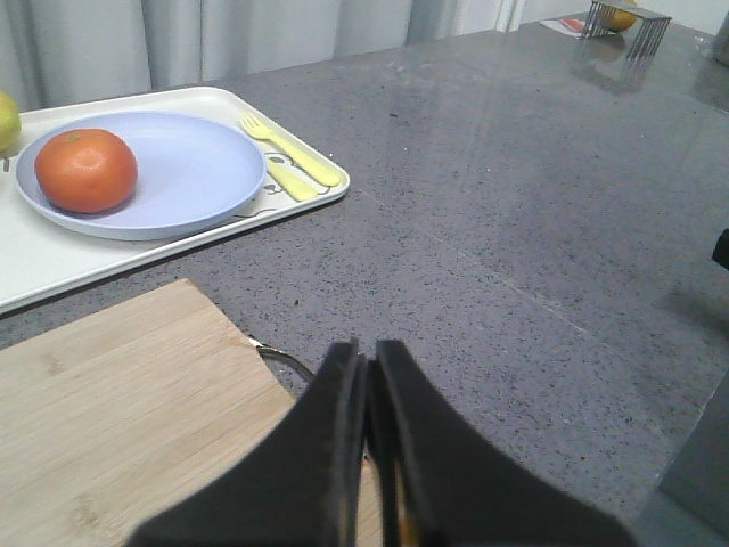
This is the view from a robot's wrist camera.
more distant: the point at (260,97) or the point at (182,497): point at (260,97)
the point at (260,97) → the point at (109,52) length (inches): 6.8
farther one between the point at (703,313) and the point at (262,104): point at (262,104)
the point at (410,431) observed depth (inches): 3.2
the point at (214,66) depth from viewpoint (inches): 28.8
